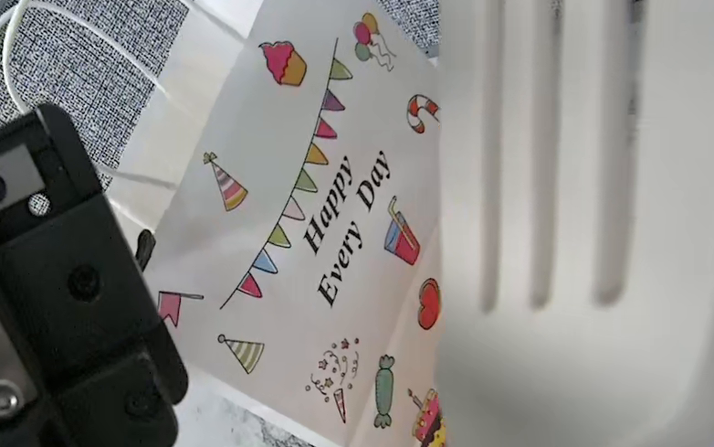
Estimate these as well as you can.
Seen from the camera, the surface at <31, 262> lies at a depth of 104 mm.
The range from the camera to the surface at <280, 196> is 318 mm.
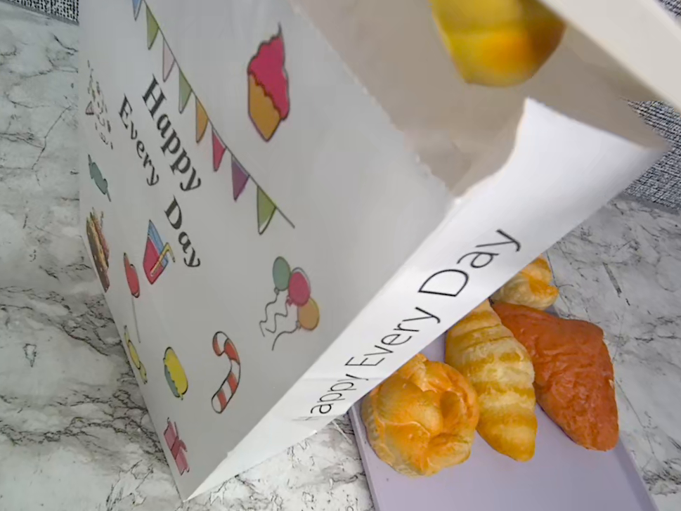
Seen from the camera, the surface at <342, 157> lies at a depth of 121 mm.
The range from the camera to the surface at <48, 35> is 450 mm.
